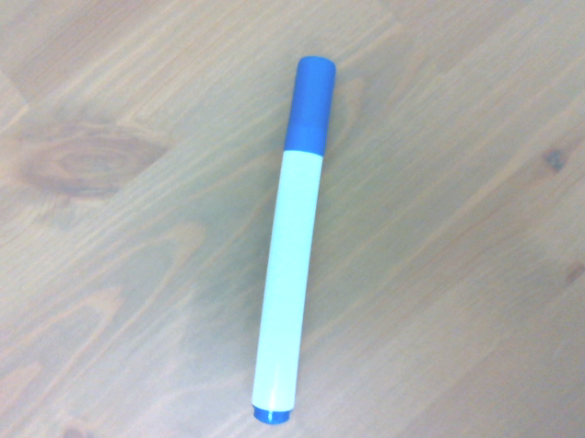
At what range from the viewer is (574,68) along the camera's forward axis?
21.4cm

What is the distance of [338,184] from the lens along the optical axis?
0.690ft

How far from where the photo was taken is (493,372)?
207 mm

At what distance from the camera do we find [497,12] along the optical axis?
21.6cm

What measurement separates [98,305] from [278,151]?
88 millimetres

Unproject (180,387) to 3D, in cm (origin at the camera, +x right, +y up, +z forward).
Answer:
(-4.1, -6.2, 20.6)

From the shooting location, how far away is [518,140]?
0.696 ft

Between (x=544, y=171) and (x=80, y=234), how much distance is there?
0.573 ft

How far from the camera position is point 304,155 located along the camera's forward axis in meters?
0.195

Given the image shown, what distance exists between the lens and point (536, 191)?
0.692 ft

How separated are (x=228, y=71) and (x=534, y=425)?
0.173 metres

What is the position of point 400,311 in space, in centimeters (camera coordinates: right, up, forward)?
(4.0, -3.4, 20.8)

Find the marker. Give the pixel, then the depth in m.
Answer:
(289,266), 0.193 m

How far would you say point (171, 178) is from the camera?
21.0 centimetres

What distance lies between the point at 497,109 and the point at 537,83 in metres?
0.019
